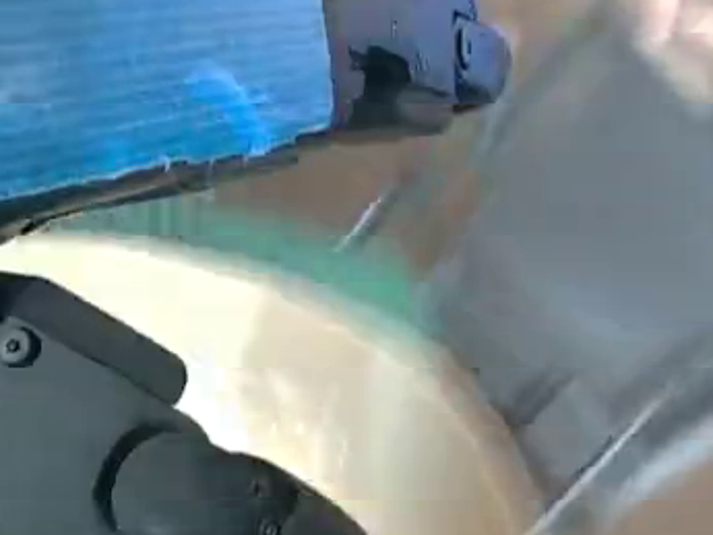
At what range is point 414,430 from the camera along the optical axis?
329 millimetres

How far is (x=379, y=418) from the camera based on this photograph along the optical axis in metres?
0.332

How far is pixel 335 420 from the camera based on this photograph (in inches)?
13.04

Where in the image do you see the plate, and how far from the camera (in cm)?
(368,405), 33.2 cm

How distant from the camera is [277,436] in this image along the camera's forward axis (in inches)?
12.52
